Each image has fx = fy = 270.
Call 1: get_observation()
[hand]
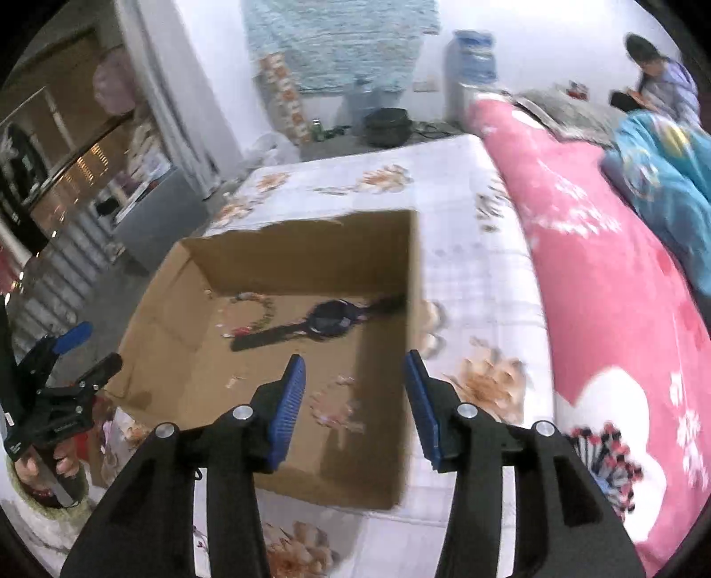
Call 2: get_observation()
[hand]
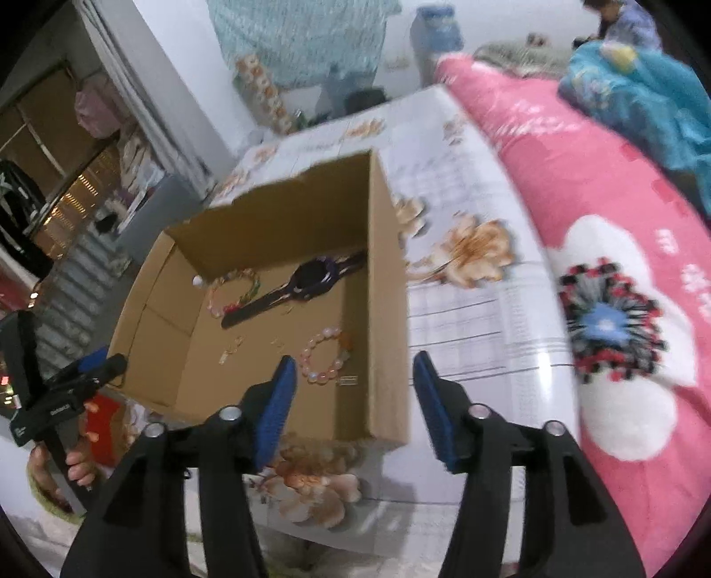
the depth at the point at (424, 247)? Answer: 0.9 ft.
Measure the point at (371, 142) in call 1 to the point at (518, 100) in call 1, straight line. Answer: 4.0 ft.
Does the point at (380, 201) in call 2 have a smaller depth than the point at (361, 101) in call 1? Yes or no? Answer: Yes.
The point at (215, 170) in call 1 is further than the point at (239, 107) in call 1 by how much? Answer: 0.8 ft.
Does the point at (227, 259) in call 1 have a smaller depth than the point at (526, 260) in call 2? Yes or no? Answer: No.
